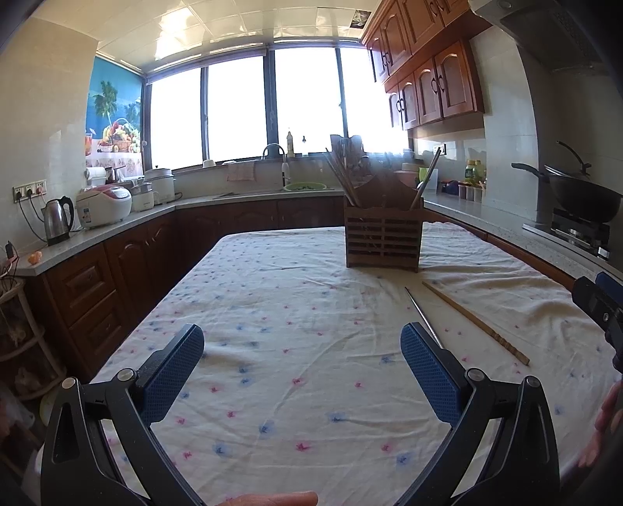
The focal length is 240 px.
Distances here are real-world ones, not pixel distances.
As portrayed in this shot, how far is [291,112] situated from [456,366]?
2.30 metres

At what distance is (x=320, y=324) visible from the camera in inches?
11.44

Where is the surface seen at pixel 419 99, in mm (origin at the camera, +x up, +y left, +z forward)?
(1045, -800, 1207)

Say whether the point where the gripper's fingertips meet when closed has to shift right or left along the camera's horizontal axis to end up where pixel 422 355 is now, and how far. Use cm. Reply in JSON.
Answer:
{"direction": "right", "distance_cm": 5.1}

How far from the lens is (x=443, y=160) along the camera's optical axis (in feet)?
4.96

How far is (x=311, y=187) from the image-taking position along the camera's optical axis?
1638 mm

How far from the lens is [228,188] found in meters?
1.95

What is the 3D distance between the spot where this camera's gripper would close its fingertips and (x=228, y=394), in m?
0.13

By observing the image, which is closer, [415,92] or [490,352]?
[490,352]

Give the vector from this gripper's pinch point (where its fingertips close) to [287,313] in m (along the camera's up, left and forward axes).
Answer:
(-0.043, 0.017, 0.187)

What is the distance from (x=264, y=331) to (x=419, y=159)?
7.172ft

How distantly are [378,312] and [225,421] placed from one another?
0.752 ft

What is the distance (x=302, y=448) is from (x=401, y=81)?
2.08 metres

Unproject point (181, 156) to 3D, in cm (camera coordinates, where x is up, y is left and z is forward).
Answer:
(98.4, 117.3, 203.3)

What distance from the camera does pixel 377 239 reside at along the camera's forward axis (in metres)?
0.42

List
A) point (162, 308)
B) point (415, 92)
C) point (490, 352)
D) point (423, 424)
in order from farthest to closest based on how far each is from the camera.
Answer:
point (415, 92), point (162, 308), point (490, 352), point (423, 424)

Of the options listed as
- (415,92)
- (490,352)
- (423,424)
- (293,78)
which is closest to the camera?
(423,424)

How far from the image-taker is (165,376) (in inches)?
2.71

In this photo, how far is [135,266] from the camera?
104.1cm

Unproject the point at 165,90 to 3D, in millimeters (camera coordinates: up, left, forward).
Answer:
(1720, 1396, 1772)

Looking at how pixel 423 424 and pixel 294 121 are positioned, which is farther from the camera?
pixel 294 121

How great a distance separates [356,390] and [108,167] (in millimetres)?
2086

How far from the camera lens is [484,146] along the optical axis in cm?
99.5

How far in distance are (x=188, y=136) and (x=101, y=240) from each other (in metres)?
1.64

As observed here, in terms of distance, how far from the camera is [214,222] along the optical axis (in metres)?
1.51

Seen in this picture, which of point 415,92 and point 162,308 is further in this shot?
point 415,92

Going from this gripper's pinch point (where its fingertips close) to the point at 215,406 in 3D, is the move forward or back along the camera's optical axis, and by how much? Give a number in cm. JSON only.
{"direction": "forward", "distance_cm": 4.2}
